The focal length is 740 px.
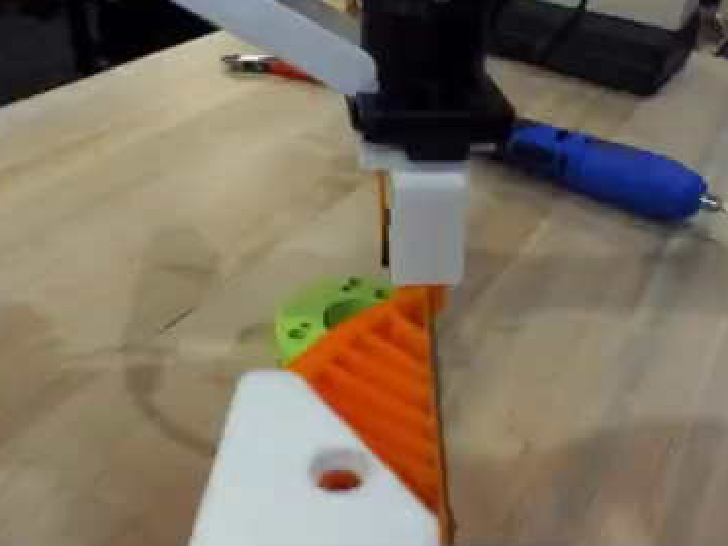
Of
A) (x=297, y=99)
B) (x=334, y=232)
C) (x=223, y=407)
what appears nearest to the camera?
(x=223, y=407)

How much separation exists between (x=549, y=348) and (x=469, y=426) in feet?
0.273

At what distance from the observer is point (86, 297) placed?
45.7 centimetres

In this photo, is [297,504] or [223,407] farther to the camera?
[223,407]

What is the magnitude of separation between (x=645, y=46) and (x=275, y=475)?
731mm

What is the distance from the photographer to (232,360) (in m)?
0.415

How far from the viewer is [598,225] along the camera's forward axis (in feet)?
1.800

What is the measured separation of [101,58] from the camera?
9.408ft

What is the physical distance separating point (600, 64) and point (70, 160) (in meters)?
0.521

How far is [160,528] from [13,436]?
94mm

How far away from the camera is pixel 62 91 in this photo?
2.311 feet

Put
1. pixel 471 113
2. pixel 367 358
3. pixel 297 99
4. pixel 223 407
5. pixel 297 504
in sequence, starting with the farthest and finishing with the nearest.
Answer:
pixel 297 99
pixel 223 407
pixel 471 113
pixel 367 358
pixel 297 504

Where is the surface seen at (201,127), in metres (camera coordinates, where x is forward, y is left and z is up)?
(0.653, 0.137, 0.123)

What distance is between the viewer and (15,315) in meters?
0.441

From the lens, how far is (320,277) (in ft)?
1.584

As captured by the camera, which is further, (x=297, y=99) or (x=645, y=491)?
(x=297, y=99)

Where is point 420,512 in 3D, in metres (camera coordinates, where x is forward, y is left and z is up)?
(0.124, -0.010, -0.040)

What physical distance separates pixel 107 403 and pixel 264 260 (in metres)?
0.146

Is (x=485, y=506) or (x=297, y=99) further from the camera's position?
(x=297, y=99)

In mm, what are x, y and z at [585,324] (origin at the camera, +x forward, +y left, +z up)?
(452, -138, -32)

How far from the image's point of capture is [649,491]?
348mm

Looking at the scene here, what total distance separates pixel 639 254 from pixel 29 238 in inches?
16.27

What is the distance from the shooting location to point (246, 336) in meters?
0.433
